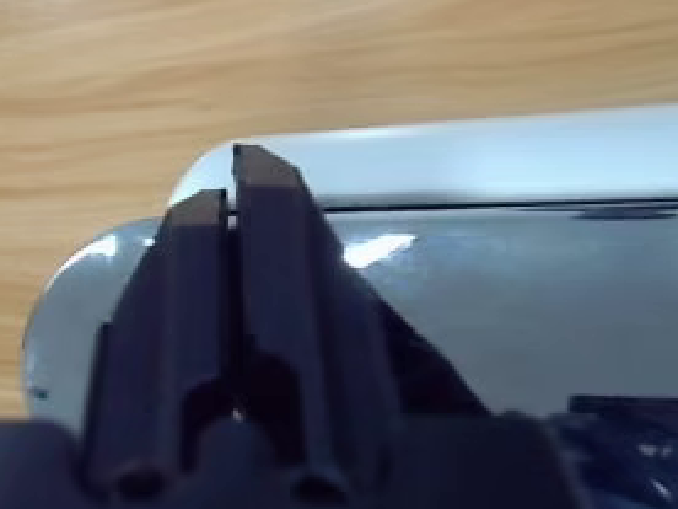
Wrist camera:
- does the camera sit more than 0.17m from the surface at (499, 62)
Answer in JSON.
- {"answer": true}
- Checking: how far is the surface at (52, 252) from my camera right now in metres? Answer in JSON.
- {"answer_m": 0.379}
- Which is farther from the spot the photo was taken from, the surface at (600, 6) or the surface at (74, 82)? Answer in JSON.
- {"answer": "surface at (74, 82)"}
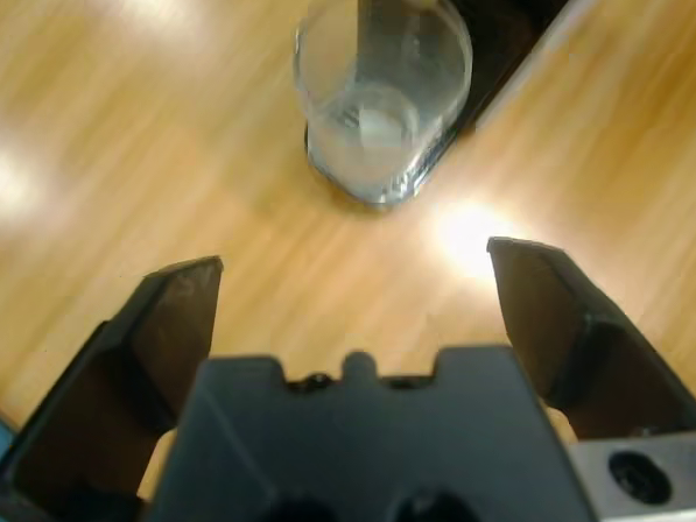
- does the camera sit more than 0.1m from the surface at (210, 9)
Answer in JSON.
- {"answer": true}
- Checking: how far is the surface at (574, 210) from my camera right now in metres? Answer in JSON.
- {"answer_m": 0.251}
